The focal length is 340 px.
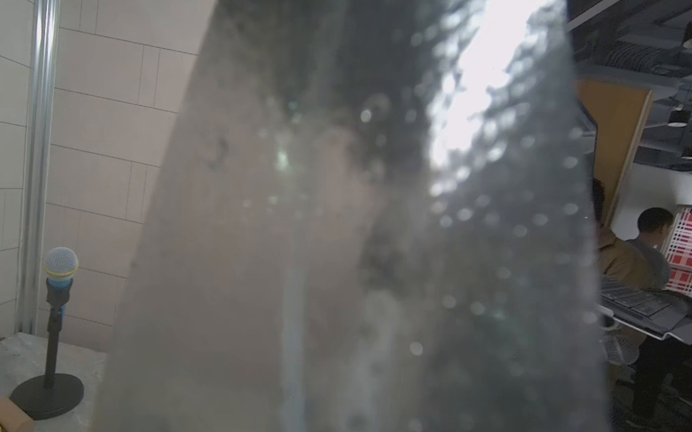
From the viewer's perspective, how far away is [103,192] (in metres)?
0.712

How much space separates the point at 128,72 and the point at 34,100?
0.685 feet

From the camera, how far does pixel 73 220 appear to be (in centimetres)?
70.9

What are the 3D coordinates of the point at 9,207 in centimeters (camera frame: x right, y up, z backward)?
(-72.9, 2.0, -63.4)

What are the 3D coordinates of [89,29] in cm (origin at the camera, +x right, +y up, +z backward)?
(-55.8, 38.0, -67.4)

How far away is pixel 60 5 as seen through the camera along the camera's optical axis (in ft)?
2.171

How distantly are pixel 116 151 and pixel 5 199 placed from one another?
0.242m

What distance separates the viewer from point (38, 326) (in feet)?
2.358

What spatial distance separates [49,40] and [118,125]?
0.682 ft

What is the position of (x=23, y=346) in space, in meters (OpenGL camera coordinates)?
(-0.718, -0.271, -0.643)

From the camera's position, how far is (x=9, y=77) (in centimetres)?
59.7

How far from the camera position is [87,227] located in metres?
0.715

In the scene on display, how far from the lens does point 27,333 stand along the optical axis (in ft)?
2.322

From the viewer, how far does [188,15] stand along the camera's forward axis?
69.7 centimetres

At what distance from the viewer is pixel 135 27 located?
68.6 centimetres

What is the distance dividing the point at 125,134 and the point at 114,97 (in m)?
0.077

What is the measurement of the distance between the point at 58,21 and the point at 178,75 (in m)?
0.279

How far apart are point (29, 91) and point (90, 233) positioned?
12.13 inches
